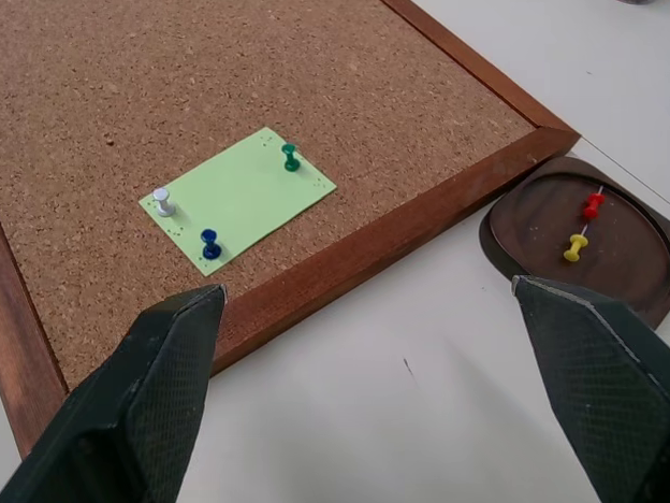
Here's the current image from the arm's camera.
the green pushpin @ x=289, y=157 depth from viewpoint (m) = 0.200
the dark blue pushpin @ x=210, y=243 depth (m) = 0.169
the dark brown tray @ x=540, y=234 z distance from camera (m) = 0.208
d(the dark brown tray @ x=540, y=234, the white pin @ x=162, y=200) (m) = 0.177
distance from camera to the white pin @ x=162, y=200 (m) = 0.176
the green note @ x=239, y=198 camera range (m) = 0.194
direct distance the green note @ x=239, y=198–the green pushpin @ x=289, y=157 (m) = 0.030
